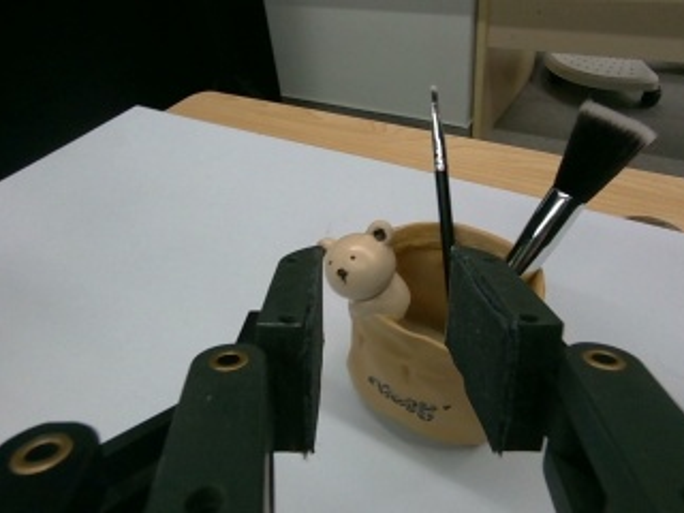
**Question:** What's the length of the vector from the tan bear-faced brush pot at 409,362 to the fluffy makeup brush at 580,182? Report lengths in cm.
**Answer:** ~9.0 cm.

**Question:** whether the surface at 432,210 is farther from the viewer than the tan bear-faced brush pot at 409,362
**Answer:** Yep.

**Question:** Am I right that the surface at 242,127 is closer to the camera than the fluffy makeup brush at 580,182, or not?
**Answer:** Nope.

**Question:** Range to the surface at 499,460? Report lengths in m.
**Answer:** ~0.205 m.

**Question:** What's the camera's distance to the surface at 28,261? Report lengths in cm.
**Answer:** ~36.3 cm.

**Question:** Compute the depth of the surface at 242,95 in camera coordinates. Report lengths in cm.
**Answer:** ~160.1 cm.

